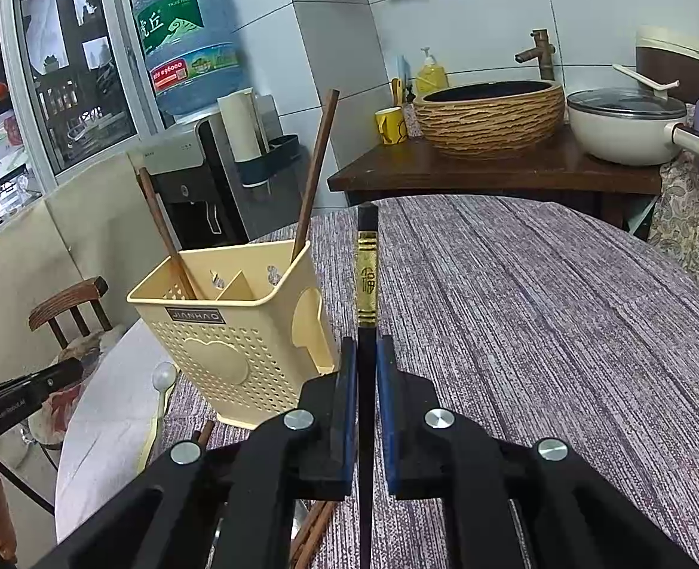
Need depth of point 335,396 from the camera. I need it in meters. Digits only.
0.097
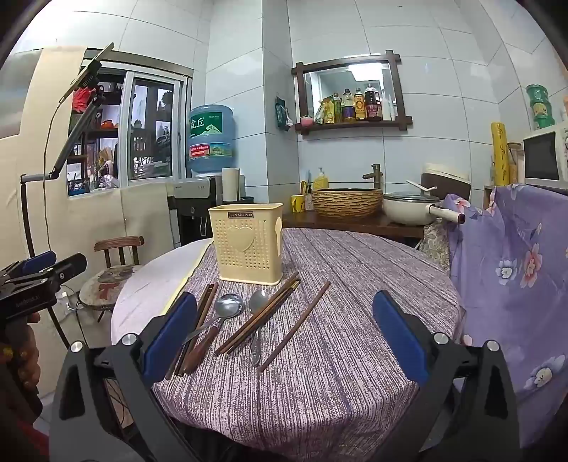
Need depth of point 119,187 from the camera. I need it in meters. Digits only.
0.885
